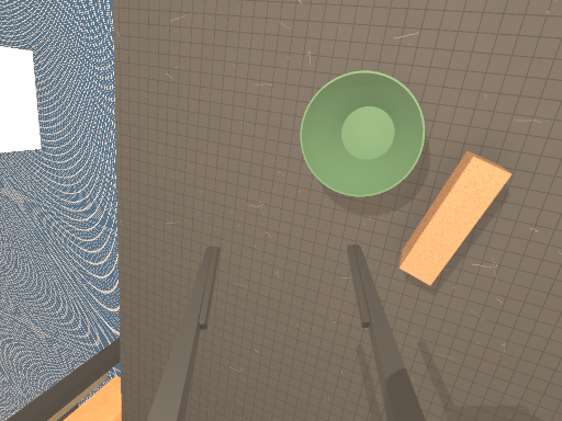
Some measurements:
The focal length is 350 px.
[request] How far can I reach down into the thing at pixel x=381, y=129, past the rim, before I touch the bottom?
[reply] 5.8 cm
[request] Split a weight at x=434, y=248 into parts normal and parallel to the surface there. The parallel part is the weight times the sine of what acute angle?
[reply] 0°
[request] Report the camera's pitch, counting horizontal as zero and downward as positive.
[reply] 63°
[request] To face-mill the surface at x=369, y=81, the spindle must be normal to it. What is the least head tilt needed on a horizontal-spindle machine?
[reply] 25°
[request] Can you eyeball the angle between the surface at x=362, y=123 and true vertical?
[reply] 90°
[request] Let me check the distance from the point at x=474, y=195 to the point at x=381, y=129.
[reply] 12.2 cm
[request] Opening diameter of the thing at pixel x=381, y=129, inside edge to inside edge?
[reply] 12.0 cm
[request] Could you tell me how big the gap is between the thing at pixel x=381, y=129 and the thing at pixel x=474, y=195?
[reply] 4.2 cm
